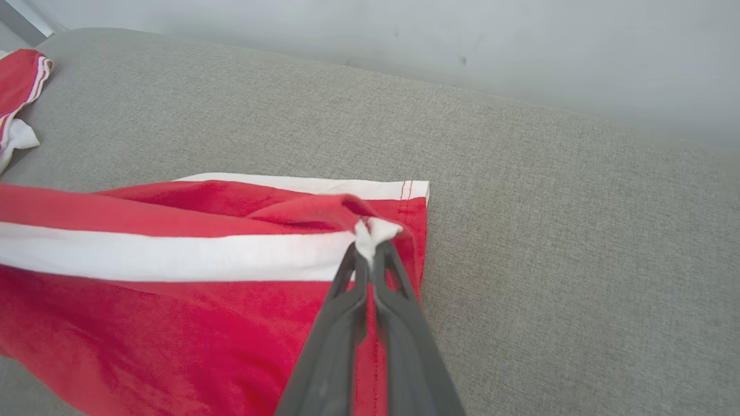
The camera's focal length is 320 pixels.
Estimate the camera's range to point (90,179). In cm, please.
26.9
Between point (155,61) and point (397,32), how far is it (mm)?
272
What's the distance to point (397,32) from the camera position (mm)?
389
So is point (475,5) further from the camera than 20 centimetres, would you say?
yes
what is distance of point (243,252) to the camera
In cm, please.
14.9
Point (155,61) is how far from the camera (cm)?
34.8
